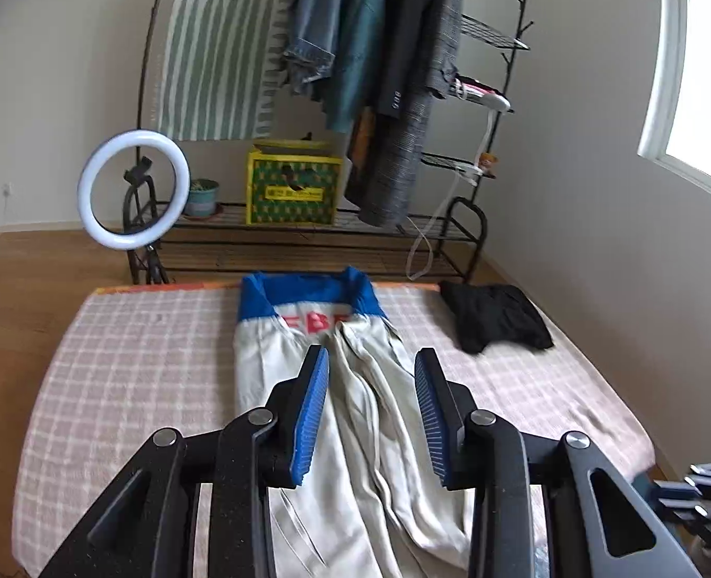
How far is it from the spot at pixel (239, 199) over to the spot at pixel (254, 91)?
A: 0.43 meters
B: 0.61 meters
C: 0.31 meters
A
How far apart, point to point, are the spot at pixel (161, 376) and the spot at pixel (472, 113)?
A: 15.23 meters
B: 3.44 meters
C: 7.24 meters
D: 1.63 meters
D
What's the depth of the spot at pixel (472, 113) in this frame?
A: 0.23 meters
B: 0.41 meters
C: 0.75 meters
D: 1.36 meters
D
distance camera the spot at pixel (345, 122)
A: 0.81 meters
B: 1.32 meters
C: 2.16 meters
A
